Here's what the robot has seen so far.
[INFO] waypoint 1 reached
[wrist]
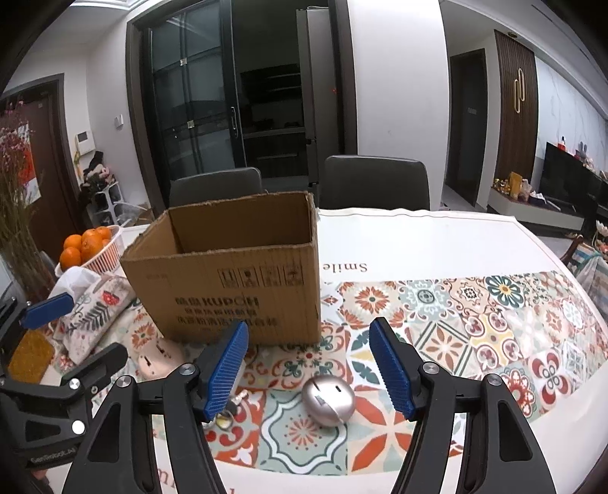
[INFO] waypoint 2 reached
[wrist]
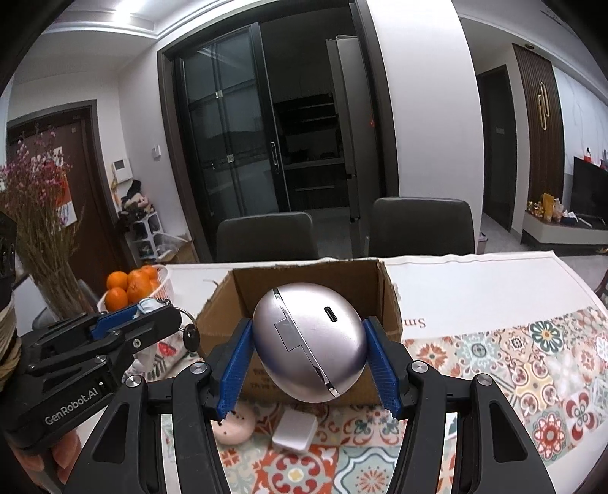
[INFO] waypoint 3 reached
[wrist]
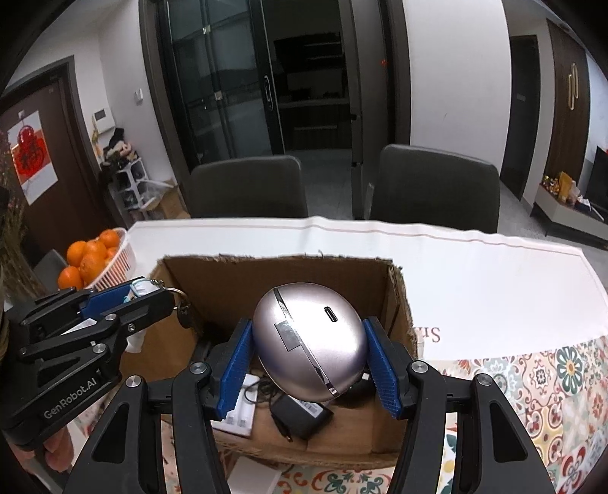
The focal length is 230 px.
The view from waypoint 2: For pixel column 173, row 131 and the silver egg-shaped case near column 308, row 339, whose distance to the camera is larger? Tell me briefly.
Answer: Pixel column 173, row 131 is further.
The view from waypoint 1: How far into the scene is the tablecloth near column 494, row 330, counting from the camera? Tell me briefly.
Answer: I'd say 0.255 metres.
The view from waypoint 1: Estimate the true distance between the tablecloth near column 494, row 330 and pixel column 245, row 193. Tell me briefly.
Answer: Around 0.702 metres.
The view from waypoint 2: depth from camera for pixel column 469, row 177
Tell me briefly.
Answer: The camera is 1.103 metres from pixel column 469, row 177.
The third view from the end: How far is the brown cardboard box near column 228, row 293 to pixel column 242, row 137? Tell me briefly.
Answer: Around 1.409 metres, point to point.
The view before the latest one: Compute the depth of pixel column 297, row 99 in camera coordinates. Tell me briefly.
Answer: Roughly 1.337 metres from the viewpoint.
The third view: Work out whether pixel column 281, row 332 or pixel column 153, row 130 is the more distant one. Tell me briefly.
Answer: I think pixel column 153, row 130.
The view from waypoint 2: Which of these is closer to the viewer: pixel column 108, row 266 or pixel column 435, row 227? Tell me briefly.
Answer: Pixel column 435, row 227 is closer to the camera.
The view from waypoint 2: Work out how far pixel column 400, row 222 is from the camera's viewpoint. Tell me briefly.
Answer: 0.731 metres, roughly.
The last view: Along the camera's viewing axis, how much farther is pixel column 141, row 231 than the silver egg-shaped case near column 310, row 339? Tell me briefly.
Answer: 0.493 metres.
